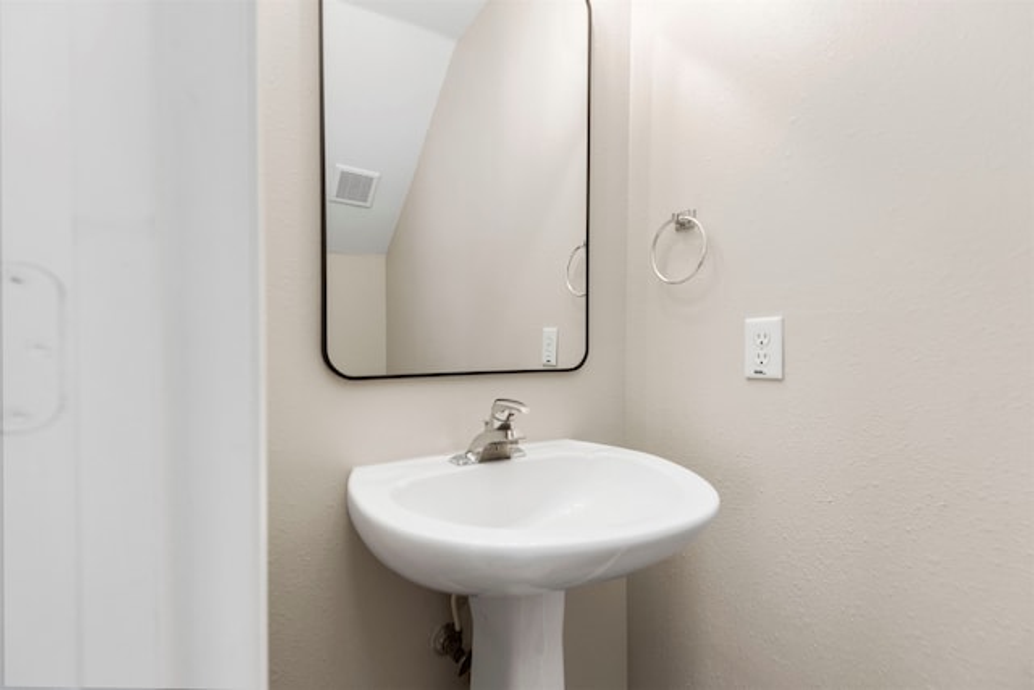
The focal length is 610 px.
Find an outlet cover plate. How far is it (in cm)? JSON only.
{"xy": [763, 348], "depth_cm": 108.5}
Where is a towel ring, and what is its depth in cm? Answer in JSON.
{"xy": [679, 225], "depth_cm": 124.2}
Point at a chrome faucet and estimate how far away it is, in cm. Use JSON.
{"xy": [495, 435], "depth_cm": 110.6}
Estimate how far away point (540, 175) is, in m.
1.281
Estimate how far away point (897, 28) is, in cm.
92.0
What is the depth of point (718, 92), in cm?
117.3
